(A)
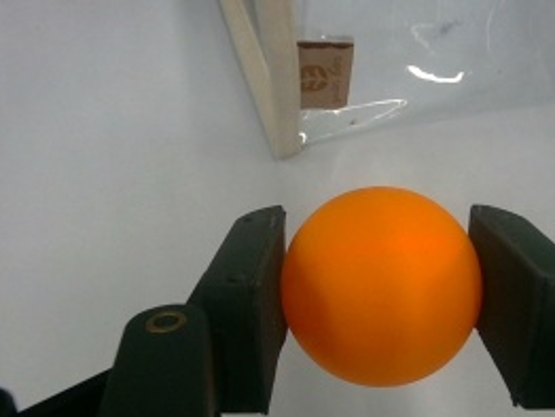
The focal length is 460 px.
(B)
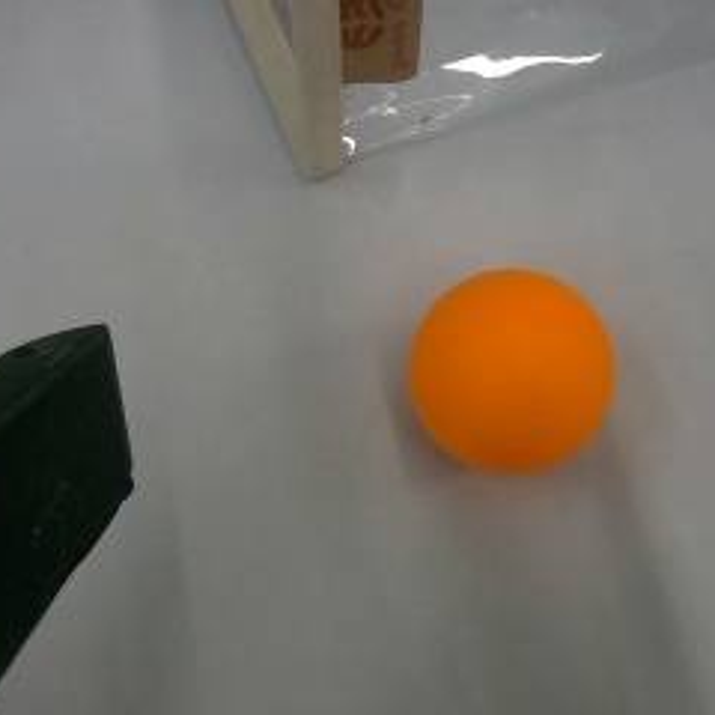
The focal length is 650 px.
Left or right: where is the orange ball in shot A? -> right
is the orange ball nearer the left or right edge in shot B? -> right
